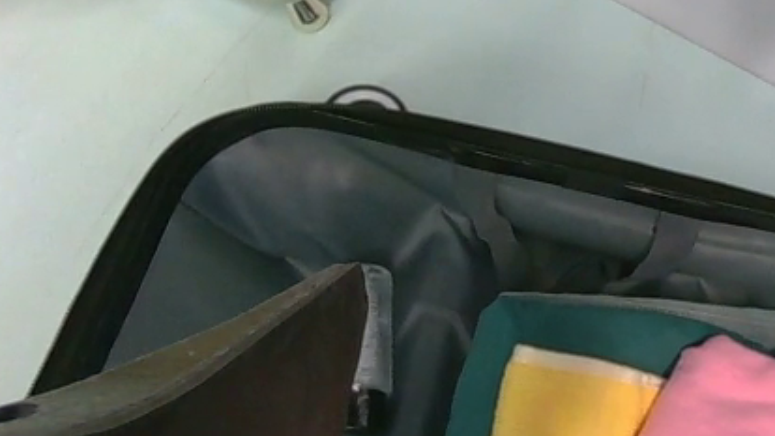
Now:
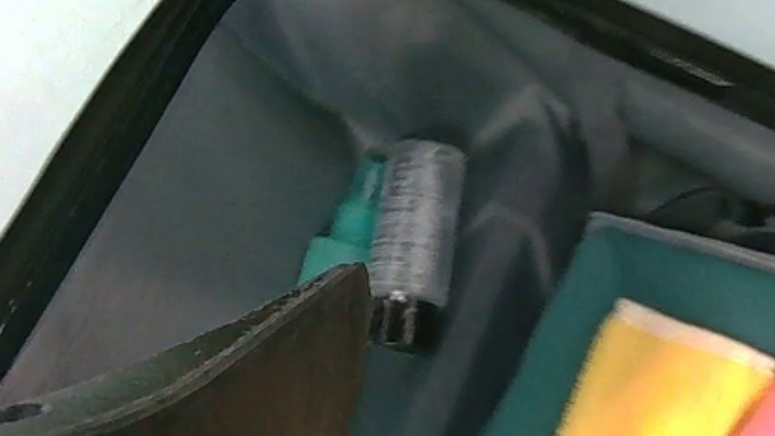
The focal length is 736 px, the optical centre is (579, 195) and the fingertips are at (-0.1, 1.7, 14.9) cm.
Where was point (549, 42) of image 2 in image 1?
[437, 169]
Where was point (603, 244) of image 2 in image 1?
[500, 309]
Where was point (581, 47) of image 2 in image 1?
[461, 168]
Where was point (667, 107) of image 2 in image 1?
[534, 199]
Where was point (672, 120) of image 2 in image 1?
[541, 209]
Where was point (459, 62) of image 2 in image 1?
[373, 199]
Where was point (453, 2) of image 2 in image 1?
[360, 155]
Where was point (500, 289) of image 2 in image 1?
[436, 371]
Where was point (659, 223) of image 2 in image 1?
[556, 291]
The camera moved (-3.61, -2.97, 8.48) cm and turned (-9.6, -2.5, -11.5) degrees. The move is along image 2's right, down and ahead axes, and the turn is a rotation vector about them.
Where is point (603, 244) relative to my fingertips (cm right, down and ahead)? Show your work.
Same point in image 1: (500, 309)
Lens distortion: small
With the camera's turn undone = (500, 309) rotated by (9.6, 2.5, 11.5) degrees = (524, 171)
Disparity in x = 524 - 603 = -79 px
Pixels from centre = 524 - 579 = -55 px
Depth = (focal length * move right - pixels from centre * move ahead) / disparity = (736 * (-3.61) - (-55) * 8.48) / (-79) = (-2656.96 - (-466.4)) / (-79) = -2190.56 / (-79) = 27.7 cm
Right of the camera = (x - centre x) * depth / focal length = (603 - 579) * 27.7 / 736 = 0.9 cm
Down from the camera = (y - centre y) * depth / focal length = (244 - 195) * 27.7 / 736 = 1.8 cm
From the fingertips = (right, down, depth) - fingertips = (0.9, 1.8, 27.7) - (-0.1, 1.7, 14.9) = (1.0, 0.1, 12.8) cm
Is that point where the fingertips would close? no
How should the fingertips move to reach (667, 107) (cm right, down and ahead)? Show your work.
Same point in image 1: (534, 199)
Lens distortion: small
With the camera's turn undone = (534, 199) rotated by (9.6, 2.5, 11.5) degrees = (578, 70)
Disparity in x = 578 - 667 = -89 px
Pixels from centre = 578 - 579 = -1 px
Depth = (focal length * move right - pixels from centre * move ahead) / disparity = (736 * (-3.61) - (-1) * 8.48) / (-89) = (-2656.96 - (-8.48)) / (-89) = -2648.48 / (-89) = 29.8 cm
Right of the camera = (x - centre x) * depth / focal length = (667 - 579) * 29.8 / 736 = 3.6 cm
Down from the camera = (y - centre y) * depth / focal length = (107 - 195) * 29.8 / 736 = -3.6 cm
From the fingertips = (right, down, depth) - fingertips = (3.6, -3.6, 29.8) - (-0.1, 1.7, 14.9) = (3.7, -5.3, 14.9) cm
Is that point where the fingertips would close? no
